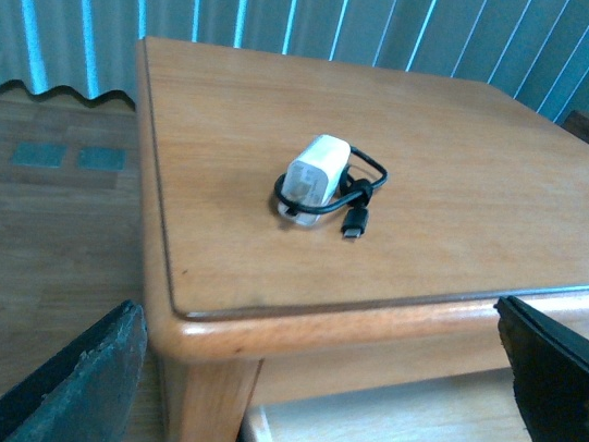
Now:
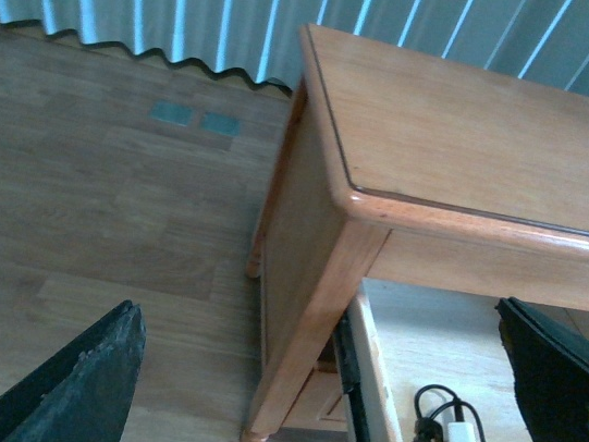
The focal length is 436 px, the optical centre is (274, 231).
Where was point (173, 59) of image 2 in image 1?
[36, 90]
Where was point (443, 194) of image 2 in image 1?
[332, 284]
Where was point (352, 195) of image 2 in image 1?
[179, 328]
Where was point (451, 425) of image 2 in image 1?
out of view
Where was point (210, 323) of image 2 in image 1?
hidden
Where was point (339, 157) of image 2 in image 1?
[161, 252]
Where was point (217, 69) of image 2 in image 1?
[91, 95]
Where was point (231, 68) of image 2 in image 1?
[108, 91]
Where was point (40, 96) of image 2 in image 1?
out of view
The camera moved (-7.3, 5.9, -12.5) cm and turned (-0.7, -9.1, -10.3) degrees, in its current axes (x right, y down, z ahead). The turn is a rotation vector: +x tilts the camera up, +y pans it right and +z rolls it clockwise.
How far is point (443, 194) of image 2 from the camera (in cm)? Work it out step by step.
Match in image 1: (332, 284)
Lens distortion: small
Without the rotation = (332, 284) rotated by (0.7, 9.1, 10.3) degrees = (394, 296)
Parallax in y = 296 - 194 = 102 px
Pixels from centre = 296 - 231 = 65 px
Depth = (focal length * move down - pixels from centre * move ahead) / parallax = (436 * 5.9 - 65 * (-12.5)) / 102 = (2572.4 - (-812.5)) / 102 = 3384.9 / 102 = 33.2 cm
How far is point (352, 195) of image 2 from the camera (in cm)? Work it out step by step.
Match in image 1: (179, 328)
Lens distortion: small
Without the rotation = (179, 328) rotated by (0.7, 9.1, 10.3) degrees = (235, 308)
Parallax in x = 235 - 352 = -117 px
Pixels from centre = 235 - 274 = -39 px
Depth = (focal length * move right - pixels from centre * move ahead) / parallax = (436 * (-7.3) - (-39) * (-12.5)) / (-117) = (-3182.8 - 487.5) / (-117) = -3670.3 / (-117) = 31.4 cm
